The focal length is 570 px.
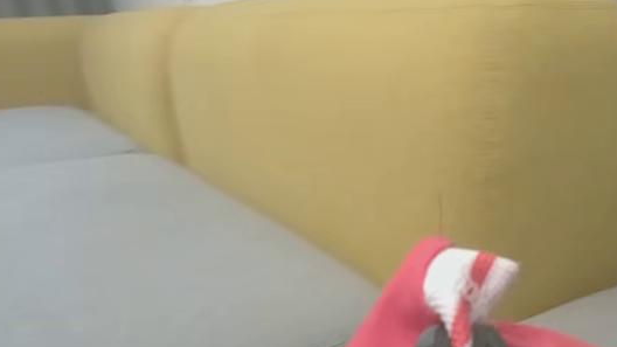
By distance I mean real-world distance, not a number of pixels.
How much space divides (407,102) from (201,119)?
78.3cm

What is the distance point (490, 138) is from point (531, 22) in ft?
0.402

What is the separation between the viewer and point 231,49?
3.770ft

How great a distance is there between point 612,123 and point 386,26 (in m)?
0.291

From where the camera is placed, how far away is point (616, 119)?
0.624 m

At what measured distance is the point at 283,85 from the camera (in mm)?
958

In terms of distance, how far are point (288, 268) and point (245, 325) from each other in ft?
0.483

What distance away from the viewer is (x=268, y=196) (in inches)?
42.76

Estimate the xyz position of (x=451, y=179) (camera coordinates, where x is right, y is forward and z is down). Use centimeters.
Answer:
(15.1, 61.1, 0.3)

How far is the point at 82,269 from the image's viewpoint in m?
0.743

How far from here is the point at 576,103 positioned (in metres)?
0.594

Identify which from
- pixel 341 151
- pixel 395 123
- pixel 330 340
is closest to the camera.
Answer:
pixel 330 340

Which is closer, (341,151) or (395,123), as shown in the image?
(395,123)

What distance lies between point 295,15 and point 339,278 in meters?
0.445

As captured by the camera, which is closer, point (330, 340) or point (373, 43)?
point (330, 340)

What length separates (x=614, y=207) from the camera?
653 mm

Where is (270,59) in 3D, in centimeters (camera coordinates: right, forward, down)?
(-5.3, 100.0, -17.6)

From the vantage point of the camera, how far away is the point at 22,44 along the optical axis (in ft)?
8.648

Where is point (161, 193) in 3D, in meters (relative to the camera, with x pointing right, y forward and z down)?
(-0.250, 1.107, 0.041)

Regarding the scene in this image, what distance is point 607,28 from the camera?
2.025ft

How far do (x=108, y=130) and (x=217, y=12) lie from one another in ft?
2.741

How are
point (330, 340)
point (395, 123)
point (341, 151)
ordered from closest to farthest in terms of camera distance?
point (330, 340)
point (395, 123)
point (341, 151)
